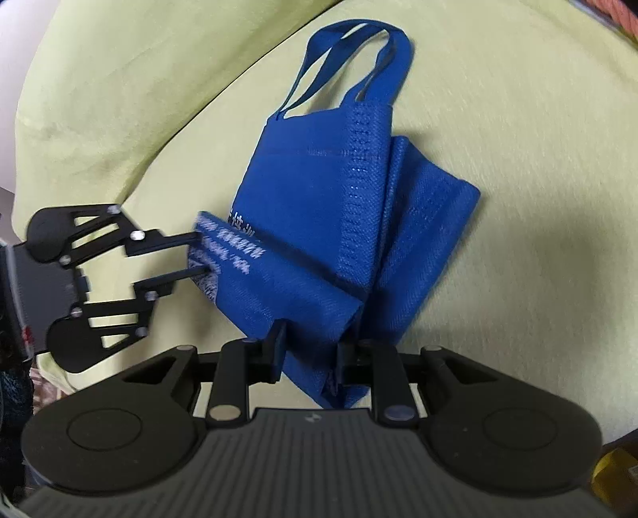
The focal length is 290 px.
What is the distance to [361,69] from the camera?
0.808 feet

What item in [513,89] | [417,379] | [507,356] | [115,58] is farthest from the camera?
[115,58]

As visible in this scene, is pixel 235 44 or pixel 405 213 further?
pixel 235 44

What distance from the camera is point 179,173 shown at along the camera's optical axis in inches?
18.97

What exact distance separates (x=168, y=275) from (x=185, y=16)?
1.480 feet

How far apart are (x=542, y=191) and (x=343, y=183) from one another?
11.6cm

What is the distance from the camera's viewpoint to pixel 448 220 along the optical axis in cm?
14.2

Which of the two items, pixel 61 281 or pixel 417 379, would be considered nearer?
pixel 417 379

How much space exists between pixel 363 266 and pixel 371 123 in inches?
3.07

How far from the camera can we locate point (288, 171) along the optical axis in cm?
19.9

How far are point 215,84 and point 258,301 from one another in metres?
0.504

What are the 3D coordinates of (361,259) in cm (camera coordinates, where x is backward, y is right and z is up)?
(-15.6, 2.6, -0.1)

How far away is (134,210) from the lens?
0.643m

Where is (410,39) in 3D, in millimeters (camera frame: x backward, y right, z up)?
(-222, 95, 214)

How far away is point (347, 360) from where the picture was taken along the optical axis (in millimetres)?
94

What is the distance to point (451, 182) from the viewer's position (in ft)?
0.478

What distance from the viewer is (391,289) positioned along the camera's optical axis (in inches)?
6.12

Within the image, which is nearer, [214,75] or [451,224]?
[451,224]

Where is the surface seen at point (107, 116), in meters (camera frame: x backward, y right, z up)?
(-0.503, -0.471, 0.325)

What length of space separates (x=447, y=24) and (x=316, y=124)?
0.194 meters

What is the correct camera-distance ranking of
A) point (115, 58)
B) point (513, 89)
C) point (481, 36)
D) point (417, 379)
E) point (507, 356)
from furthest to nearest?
1. point (115, 58)
2. point (481, 36)
3. point (513, 89)
4. point (507, 356)
5. point (417, 379)

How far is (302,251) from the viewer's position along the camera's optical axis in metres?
0.187

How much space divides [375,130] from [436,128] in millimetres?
63
